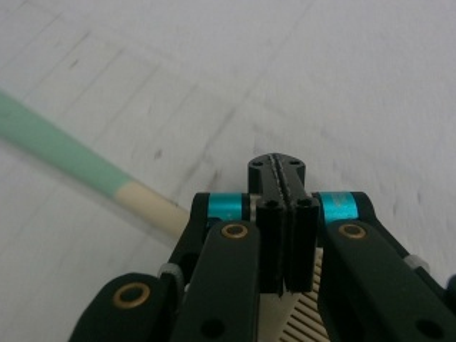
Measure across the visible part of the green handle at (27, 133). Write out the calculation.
Actual span ≈ 1.4 cm
Edge pixels: (21, 144), (39, 115)
Span in pixels = sqrt((39 - 21)^2 + (144 - 115)^2) = 34 px
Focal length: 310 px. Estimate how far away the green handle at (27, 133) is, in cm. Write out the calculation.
Distance from the camera = focal length * actual span / span in pixels = 310 * 1.4 / 34 = 12.8 cm
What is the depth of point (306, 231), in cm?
7.7
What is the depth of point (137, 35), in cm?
13.9
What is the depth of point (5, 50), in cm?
13.7
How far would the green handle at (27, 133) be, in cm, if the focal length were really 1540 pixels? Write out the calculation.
Distance from the camera = focal length * actual span / span in pixels = 1540 * 1.4 / 34 = 63.4 cm
